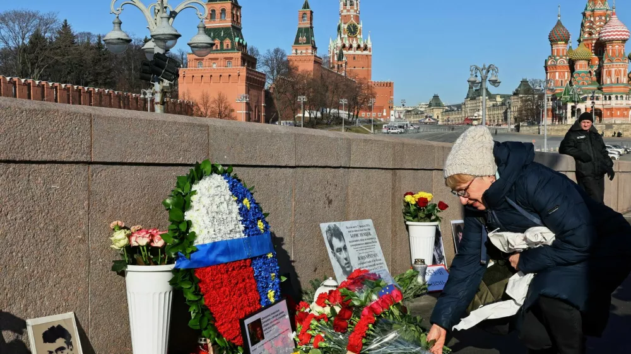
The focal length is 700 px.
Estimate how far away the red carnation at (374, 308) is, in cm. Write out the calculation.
Edges: (362, 310), (383, 310)
Physical size ≈ 12.2 cm
Size in pixels = 383 − 362 = 21 px
Depth = focal length × physical size ÷ size in pixels = 700 × 12.2 ÷ 21 = 406.7 cm
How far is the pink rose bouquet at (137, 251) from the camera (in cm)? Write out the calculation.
Edges: (112, 260), (173, 260)
Physical size ≈ 34.7 cm
Size in pixels = 173 − 112 = 61 px
Depth = focal length × physical size ÷ size in pixels = 700 × 34.7 ÷ 61 = 398.2 cm
